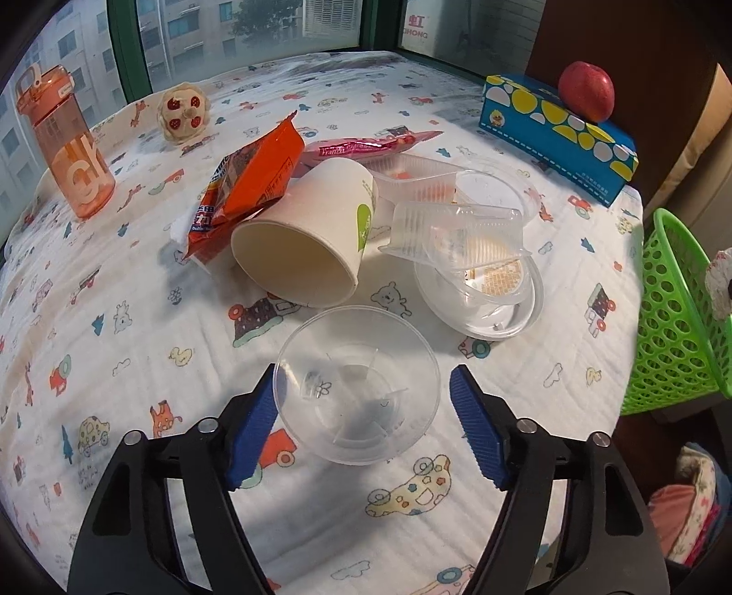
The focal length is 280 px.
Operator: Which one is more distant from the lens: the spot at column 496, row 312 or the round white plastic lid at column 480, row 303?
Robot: The spot at column 496, row 312
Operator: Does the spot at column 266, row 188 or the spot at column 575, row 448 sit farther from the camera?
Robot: The spot at column 266, row 188
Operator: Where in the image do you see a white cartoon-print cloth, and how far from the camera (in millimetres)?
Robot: column 137, row 321, 156 millimeters
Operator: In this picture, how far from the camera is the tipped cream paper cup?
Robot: Approximately 129 millimeters
